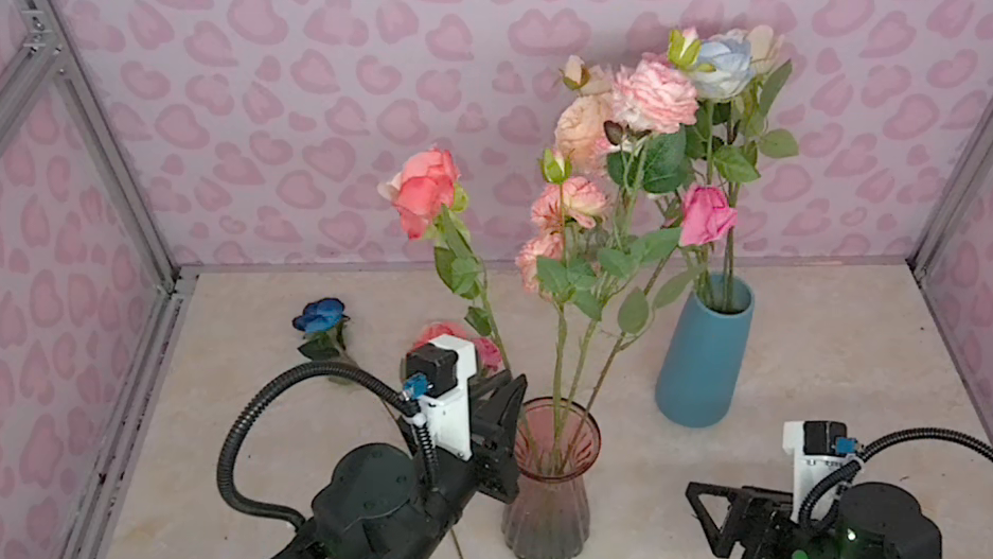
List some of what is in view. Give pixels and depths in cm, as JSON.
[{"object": "teal ceramic vase", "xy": [696, 388], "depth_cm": 103.9}]
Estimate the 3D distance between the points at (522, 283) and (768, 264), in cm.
63.6
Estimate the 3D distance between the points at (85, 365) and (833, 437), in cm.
93.2
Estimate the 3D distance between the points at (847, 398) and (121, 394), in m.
1.02
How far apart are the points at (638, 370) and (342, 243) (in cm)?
50.4
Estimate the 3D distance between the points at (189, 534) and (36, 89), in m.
0.54
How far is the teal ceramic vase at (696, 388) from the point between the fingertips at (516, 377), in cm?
42.1
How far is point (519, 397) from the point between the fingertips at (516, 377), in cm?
2.1
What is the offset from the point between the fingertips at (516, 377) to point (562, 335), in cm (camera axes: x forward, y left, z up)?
7.5, -4.5, 3.6
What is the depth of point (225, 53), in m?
1.00
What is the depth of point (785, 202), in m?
1.18
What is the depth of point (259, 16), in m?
0.96
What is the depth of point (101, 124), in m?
1.05
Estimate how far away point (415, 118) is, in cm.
108.0
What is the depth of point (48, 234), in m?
0.99
